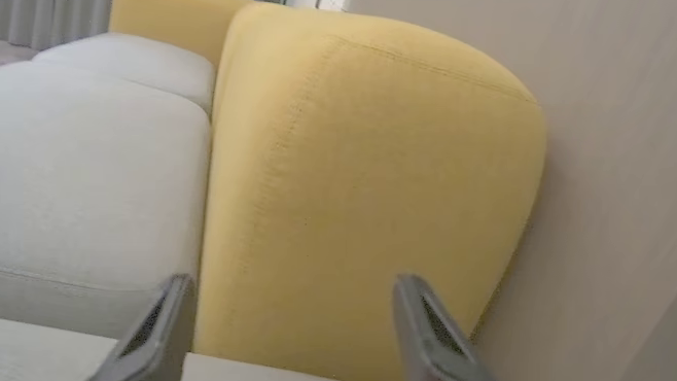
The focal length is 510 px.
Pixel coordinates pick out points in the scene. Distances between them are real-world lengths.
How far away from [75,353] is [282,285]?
0.203 metres

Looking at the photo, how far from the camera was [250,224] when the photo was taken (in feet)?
1.634

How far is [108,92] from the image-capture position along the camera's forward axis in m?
1.208

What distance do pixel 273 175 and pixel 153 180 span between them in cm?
40.1

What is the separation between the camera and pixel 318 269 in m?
0.503

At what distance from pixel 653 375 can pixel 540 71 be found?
0.363 meters

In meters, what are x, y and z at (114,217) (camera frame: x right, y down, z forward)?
(-0.292, 0.035, 0.640)

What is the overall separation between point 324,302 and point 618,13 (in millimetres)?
407

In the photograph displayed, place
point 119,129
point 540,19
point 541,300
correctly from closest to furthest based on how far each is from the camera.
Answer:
point 541,300 < point 540,19 < point 119,129

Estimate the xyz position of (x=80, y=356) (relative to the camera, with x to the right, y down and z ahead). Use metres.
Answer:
(-0.205, 0.131, 0.375)

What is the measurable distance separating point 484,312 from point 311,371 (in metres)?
0.209

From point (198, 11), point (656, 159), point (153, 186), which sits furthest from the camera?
point (198, 11)

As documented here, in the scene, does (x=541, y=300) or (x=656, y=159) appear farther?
(x=541, y=300)

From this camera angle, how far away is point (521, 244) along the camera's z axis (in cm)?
57.4

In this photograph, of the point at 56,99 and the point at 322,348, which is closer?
the point at 322,348

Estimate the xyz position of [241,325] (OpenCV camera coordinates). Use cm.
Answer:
(-10.3, 14.4, 52.3)

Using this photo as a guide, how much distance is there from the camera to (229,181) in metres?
0.557

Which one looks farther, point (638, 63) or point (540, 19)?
point (540, 19)

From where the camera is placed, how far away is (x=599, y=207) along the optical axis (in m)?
0.495

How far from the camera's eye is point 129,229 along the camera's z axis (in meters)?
0.636

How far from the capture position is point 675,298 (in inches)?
15.78

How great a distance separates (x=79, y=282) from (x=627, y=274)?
0.530m

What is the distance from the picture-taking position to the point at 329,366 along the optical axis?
542 mm
